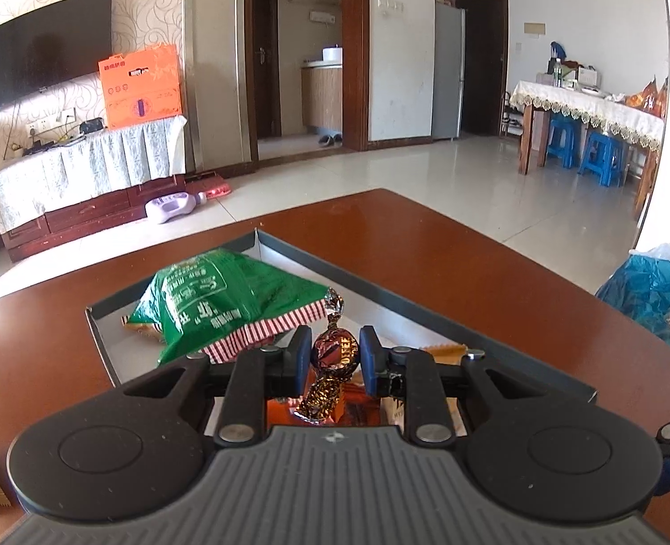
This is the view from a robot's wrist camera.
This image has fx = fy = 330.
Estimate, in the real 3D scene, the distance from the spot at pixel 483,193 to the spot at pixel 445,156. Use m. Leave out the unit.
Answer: 1.02
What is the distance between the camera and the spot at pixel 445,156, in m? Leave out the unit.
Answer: 2.85
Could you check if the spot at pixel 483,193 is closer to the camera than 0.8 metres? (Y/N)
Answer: N.
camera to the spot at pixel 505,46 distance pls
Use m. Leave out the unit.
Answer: 3.59
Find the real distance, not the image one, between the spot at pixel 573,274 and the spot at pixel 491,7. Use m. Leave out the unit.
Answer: 4.74
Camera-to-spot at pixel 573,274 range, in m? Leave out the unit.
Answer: 1.19
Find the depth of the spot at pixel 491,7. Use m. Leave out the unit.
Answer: 3.40
